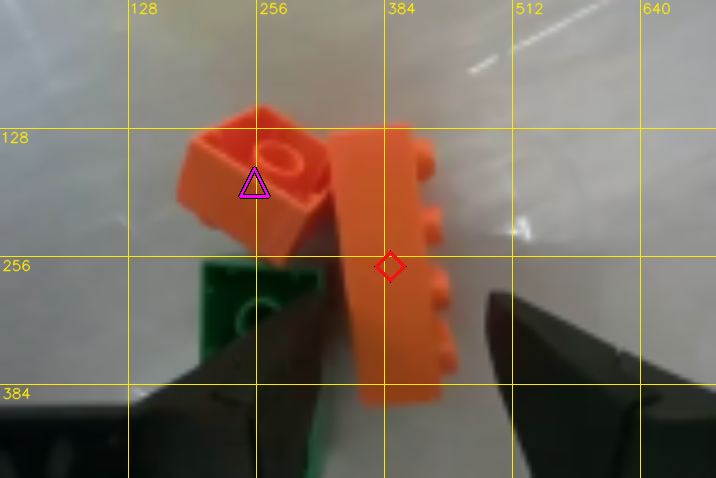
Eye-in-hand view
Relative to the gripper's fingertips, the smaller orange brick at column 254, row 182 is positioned 3 cm to the left, 3 cm up and 1 cm forward.
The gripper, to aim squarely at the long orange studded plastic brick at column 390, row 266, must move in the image up.
